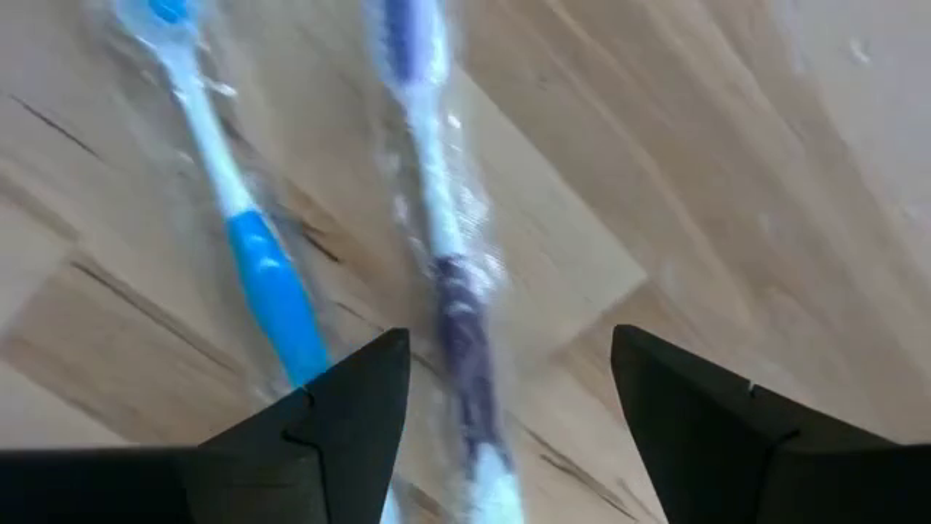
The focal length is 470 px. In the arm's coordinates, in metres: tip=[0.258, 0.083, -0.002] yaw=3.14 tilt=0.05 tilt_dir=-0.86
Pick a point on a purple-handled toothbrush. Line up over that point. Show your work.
Purple-handled toothbrush: pixel (454, 297)
Where the gripper would land: (518, 334)
Offset right in the image ≈ -0.015 m
Offset up in the image ≈ 0.010 m
Image right, in the arm's axes = (cos(yaw), sin(yaw)) = (cos(3.14), sin(3.14)) = (-1.000, 0.002)
Image up, in the arm's axes = (-sin(yaw), cos(yaw)) = (-0.002, -1.000)
Move = offset right × image right + offset up × image up = -0.015 × (-1.000, 0.002) + 0.010 × (-0.002, -1.000) = (0.015, -0.010) m
New position = tip + move = (0.258, 0.083) + (0.015, -0.010) = (0.273, 0.073) m
Length of the move = √(0.015² + (-0.010)²) = 0.018 m
Already lined up (within 0.02 m)? 0.018 < 0.02, so yes
